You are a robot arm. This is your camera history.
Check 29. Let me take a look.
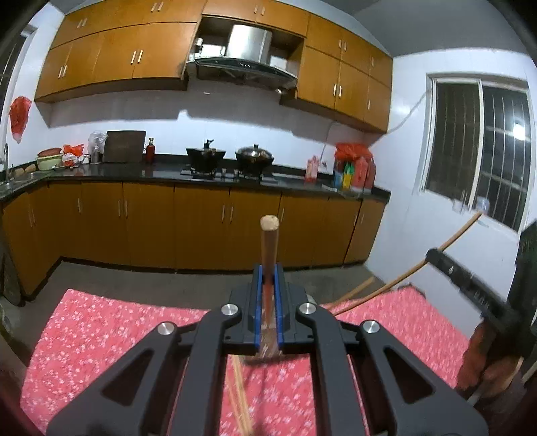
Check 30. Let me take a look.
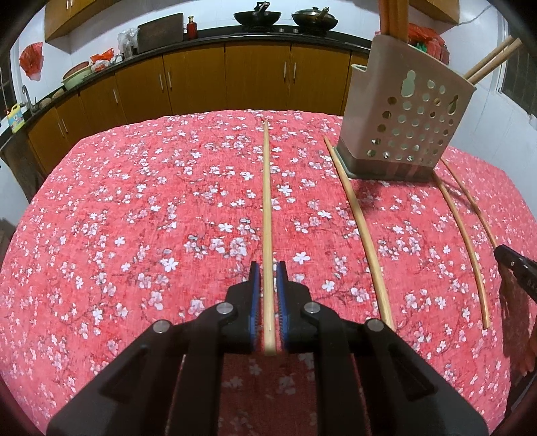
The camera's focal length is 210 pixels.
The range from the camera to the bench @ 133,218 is 0.16 metres.
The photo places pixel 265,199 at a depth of 0.17 metres.
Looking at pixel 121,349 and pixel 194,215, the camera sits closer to pixel 121,349.
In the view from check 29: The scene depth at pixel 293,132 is 1.96 metres.
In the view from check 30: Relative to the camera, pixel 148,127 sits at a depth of 0.27 metres.
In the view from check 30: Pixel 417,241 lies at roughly 0.15 metres from the camera.
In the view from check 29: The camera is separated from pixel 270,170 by 2.02 metres.
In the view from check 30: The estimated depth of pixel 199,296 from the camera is 0.12 metres.
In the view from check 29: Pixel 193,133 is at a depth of 1.68 metres.
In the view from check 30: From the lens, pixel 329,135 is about 0.25 metres away.
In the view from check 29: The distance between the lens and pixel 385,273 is 1.85 metres.
